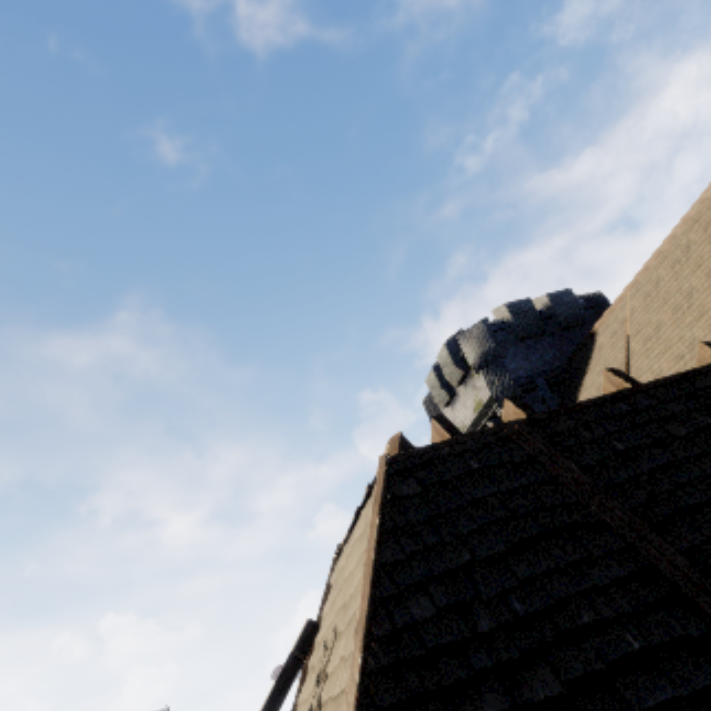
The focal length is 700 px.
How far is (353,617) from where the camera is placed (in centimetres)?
562

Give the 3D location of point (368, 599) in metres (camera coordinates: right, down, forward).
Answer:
(0.10, 1.72, 4.87)

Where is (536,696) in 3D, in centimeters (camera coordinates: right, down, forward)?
(109, 207, 419)

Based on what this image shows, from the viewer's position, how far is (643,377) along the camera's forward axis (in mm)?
23067

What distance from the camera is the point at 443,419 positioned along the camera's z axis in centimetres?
717

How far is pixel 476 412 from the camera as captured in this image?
32.2 m

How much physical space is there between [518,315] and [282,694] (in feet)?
87.2

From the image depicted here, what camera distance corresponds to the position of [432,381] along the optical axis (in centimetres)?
3476

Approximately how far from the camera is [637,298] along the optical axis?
83.6 ft

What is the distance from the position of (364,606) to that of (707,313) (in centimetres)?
1848

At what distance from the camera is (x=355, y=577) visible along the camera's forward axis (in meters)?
6.05

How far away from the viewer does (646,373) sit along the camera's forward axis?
23.0 m

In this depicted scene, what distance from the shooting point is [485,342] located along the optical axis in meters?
30.5

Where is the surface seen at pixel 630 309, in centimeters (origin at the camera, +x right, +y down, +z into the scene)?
(998, -160, 2577)
